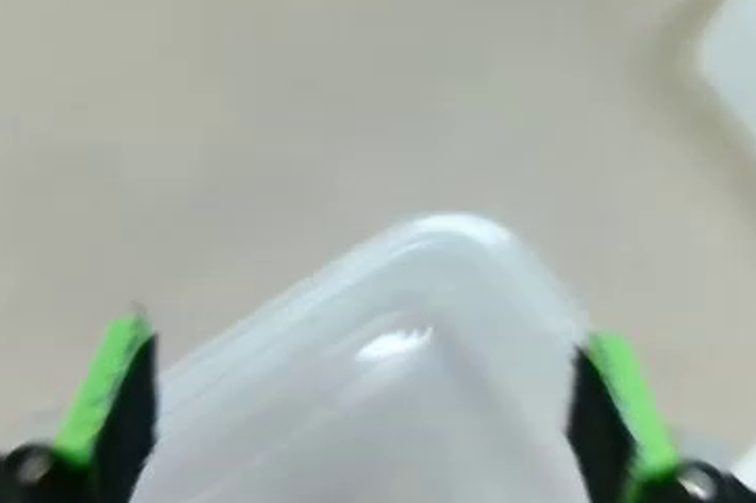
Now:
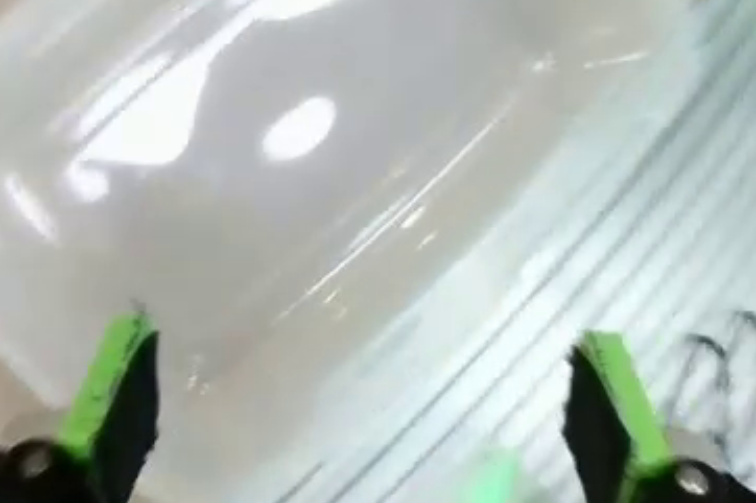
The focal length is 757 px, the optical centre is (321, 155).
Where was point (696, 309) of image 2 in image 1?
out of view
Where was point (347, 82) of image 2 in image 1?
out of view
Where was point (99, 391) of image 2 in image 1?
on the gripper
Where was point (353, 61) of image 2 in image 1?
out of view
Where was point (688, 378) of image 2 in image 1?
out of view
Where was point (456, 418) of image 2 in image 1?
out of view
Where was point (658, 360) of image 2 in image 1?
out of view
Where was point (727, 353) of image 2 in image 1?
out of view
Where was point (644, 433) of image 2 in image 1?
on the gripper
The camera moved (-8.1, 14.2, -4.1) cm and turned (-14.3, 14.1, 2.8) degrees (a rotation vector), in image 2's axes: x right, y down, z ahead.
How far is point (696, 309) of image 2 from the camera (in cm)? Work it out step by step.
Same point in image 1: out of view, so can't triangulate
Depth by eye ≈ 61.6 cm
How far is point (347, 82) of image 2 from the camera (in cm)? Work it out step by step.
Same point in image 1: out of view, so can't triangulate
Depth by eye ≈ 39.6 cm
